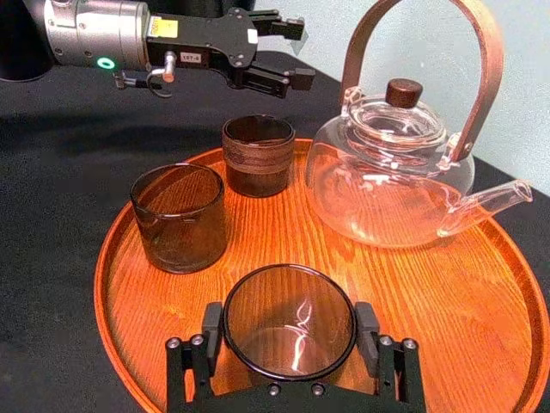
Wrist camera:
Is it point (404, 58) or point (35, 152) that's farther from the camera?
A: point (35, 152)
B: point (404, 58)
B
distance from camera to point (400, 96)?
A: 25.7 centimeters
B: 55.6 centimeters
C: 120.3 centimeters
A
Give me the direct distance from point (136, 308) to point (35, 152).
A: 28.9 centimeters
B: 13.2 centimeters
A
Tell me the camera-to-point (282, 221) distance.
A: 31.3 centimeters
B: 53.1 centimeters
A
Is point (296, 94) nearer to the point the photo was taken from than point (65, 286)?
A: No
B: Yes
A
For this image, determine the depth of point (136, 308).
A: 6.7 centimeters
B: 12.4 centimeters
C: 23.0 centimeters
C
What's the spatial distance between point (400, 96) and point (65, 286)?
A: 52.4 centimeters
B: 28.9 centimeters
B
